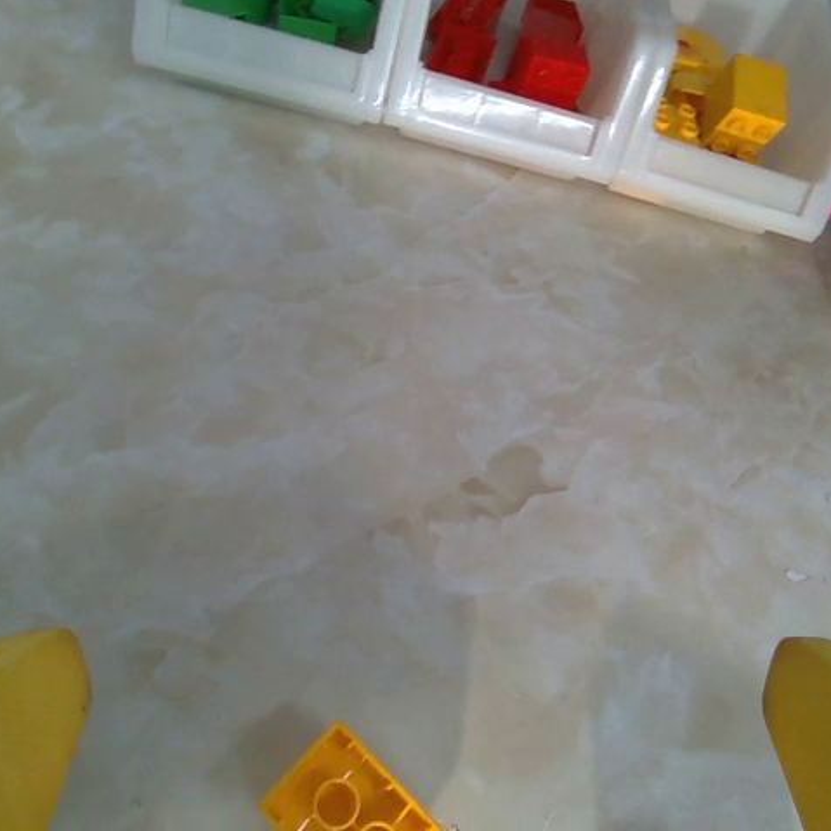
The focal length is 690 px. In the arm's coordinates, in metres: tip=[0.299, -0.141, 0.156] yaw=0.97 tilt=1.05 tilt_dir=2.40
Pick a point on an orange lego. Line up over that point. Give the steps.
Orange lego: pixel (337, 788)
Going straight down, the gripper lands at: (319, 768)
Error right in the image ≈ 0.006 m
Error up in the image ≈ -0.005 m
Image right, in the arm's axes = (cos(yaw), sin(yaw)) = (cos(0.97), sin(0.97)) = (0.565, 0.825)
Image up, in the arm's axes = (-sin(yaw), cos(yaw)) = (-0.825, 0.565)
Move = error right × image right + error up × image up = 0.006 × (0.565, 0.825) + (-0.005) × (-0.825, 0.565) = (0.008, 0.002) m
Goal = tip + move = (0.299, -0.141) + (0.008, 0.002) = (0.307, -0.139) m
Distance to move = √(0.008² + 0.002²) = 0.008 m
Lined up before the move (within 0.02 m)? 0.008 < 0.02, so yes
